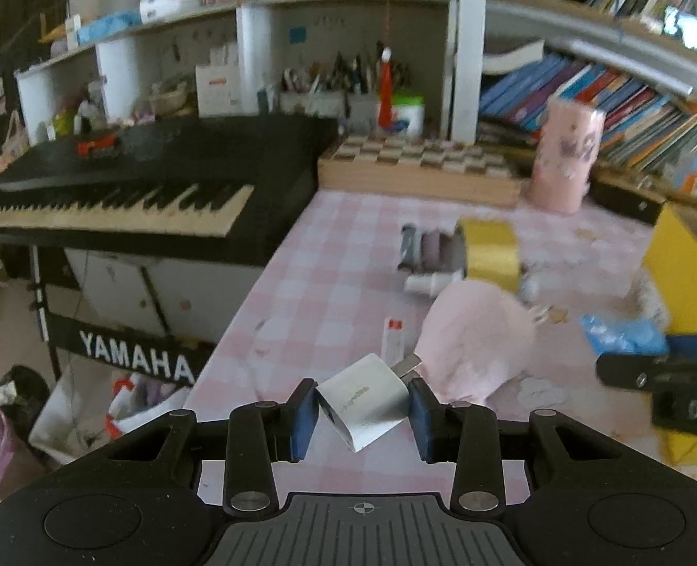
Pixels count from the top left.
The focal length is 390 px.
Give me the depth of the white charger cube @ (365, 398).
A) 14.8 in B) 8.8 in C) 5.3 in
C)
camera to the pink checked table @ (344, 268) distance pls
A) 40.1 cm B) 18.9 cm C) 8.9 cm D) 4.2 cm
A)
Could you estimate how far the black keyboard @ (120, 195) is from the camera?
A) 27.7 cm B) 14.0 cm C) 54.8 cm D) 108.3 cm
C)
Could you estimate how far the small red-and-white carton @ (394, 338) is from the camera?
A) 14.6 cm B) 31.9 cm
B)
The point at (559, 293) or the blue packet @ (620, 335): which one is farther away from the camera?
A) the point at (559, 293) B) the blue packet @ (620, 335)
A)
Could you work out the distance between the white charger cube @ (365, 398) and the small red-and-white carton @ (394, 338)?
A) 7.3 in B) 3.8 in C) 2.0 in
A)
